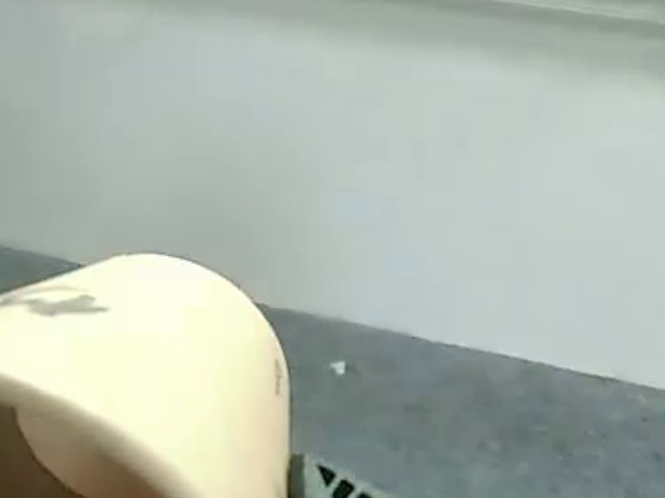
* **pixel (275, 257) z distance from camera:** 552 millimetres
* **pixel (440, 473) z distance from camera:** 443 millimetres
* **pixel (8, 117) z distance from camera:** 543 millimetres
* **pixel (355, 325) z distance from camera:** 547 millimetres
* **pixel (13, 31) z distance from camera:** 503 millimetres
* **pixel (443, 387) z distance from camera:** 498 millimetres
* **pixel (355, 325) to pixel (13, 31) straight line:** 280 millimetres
